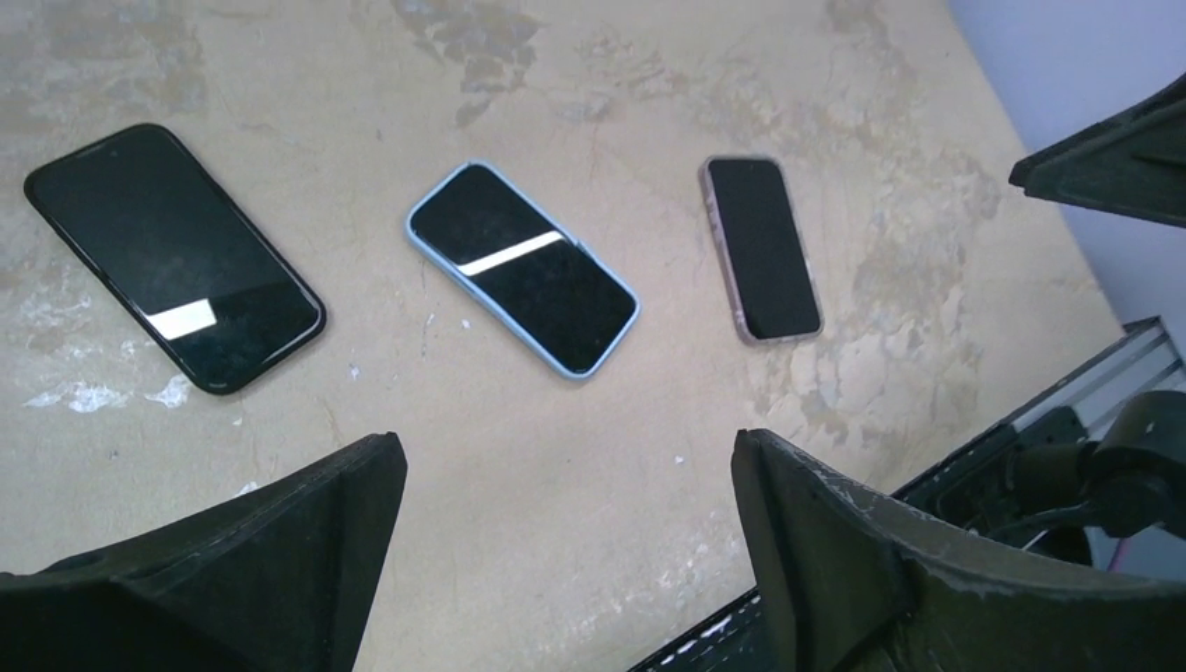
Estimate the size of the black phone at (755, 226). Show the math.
Physical span ≈ 14.8 cm
Endpoints: (738, 157), (783, 339)
Apparent span = √((783 - 738)² + (339 - 157)²) = 187 px
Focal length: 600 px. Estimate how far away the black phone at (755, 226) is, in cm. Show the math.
Depth = focal length · physical span / apparent span = 600 · 14.8 / 187 = 47.5 cm
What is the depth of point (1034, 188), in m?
0.258
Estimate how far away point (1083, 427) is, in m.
0.534
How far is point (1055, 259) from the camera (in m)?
0.598
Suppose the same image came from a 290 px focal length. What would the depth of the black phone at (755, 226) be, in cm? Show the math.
Depth = focal length · physical span / apparent span = 290 · 14.8 / 187 = 23.0 cm
